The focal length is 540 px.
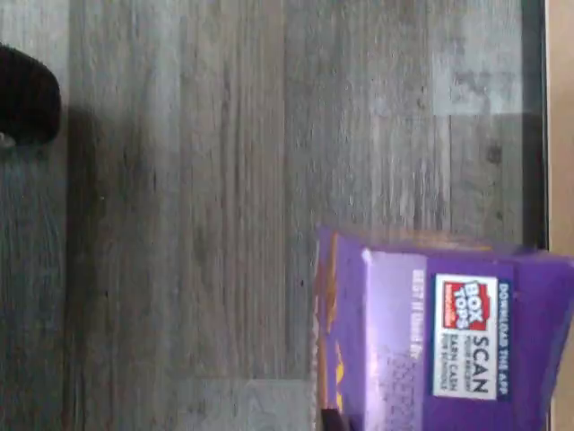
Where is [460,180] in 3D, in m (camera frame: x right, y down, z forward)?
(0.156, -0.043, 0.510)

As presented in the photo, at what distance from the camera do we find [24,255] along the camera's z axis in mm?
530

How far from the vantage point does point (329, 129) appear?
51.8 cm

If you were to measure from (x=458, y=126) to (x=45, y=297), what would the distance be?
1.406ft

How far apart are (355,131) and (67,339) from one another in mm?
341

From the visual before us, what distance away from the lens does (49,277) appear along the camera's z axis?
20.77 inches

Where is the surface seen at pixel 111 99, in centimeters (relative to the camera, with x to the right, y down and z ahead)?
(-17.9, -12.3, 53.2)

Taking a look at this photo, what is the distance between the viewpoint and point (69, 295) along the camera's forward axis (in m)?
0.525

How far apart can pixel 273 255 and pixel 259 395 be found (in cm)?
13.2

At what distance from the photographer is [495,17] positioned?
0.514 meters

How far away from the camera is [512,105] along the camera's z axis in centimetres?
51.0

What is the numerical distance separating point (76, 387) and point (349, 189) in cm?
32.2

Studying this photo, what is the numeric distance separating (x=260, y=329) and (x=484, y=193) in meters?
0.247

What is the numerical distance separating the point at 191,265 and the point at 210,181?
8.2cm

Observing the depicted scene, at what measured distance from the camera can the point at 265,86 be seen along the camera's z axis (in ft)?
1.718

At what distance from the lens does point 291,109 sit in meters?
0.521

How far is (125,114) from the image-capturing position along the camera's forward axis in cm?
53.0

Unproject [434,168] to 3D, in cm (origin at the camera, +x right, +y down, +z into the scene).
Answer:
(13.2, -5.4, 51.2)
